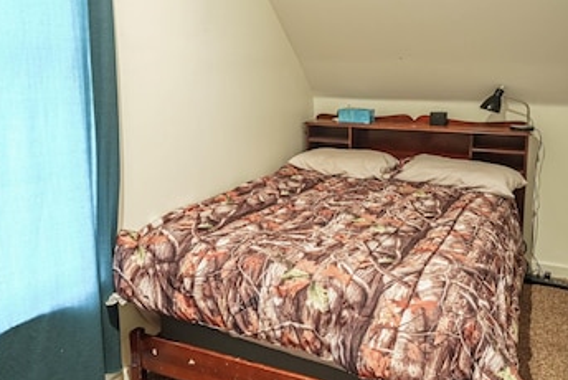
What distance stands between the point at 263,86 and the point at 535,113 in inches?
68.8

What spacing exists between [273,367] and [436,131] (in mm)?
2075

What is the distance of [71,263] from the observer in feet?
6.47

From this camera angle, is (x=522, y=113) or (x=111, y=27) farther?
(x=522, y=113)

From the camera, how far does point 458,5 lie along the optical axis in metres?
2.87

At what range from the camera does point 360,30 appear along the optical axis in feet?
10.6

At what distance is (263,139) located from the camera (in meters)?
3.36

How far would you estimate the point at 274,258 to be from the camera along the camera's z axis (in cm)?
198

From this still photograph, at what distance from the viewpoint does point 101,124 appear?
78.8 inches

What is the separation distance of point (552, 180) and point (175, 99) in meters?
2.45

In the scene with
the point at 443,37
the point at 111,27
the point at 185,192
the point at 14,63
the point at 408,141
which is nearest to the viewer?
the point at 14,63

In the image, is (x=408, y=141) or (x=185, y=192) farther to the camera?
(x=408, y=141)

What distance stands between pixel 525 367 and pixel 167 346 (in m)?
1.58

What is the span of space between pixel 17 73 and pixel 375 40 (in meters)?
2.19

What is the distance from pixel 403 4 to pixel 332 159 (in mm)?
1062

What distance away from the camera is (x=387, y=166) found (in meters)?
3.48

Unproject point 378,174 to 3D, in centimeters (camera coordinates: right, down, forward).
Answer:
(60, -10, 341)

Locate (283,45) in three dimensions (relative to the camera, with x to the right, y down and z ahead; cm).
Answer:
(-1, -95, 348)

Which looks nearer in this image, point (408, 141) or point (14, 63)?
point (14, 63)

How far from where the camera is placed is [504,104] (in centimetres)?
348

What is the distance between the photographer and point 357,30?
10.6 ft

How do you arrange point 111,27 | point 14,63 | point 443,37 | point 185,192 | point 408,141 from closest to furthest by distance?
point 14,63 < point 111,27 < point 185,192 < point 443,37 < point 408,141

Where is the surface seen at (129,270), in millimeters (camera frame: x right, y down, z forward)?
(-598, 306, 2120)
